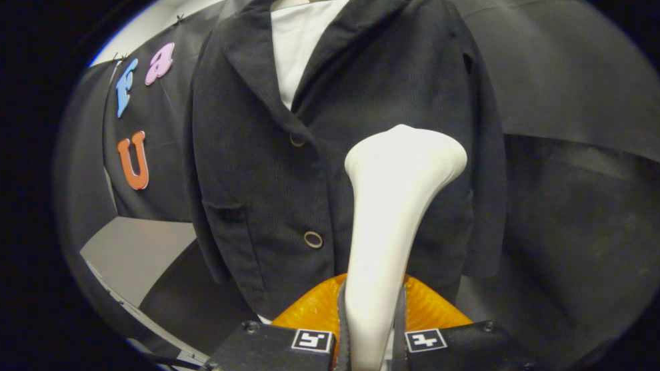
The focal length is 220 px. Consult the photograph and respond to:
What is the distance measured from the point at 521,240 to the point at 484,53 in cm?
50.3

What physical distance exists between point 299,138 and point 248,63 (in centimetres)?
12.8

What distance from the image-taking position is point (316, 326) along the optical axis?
0.080 meters

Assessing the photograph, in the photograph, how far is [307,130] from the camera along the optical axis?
207 millimetres

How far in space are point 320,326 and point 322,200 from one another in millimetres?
147

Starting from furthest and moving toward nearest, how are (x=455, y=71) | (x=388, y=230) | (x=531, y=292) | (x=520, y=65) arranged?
(x=531, y=292) > (x=520, y=65) > (x=455, y=71) > (x=388, y=230)

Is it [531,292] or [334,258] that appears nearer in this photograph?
[334,258]

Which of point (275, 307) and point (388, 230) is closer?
point (388, 230)

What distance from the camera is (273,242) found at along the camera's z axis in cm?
24.2

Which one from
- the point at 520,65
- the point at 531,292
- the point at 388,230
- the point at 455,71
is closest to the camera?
the point at 388,230

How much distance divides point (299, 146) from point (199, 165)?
0.165 m

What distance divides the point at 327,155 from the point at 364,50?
0.145 meters

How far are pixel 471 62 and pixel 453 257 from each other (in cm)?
28.0

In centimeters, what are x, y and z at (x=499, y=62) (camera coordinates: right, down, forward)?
(33.4, -31.0, 26.8)

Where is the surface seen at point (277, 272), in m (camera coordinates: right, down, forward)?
(-0.072, 0.125, 0.250)

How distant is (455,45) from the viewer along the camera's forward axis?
0.171 metres

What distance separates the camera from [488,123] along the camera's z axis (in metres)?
0.179

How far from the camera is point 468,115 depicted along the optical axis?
180 millimetres

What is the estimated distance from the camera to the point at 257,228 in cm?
24.4

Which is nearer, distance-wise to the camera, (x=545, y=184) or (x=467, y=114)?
(x=467, y=114)

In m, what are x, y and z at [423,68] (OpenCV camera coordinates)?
(0.092, -0.147, 0.181)

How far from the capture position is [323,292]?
11.3cm

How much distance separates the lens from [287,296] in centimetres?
25.0
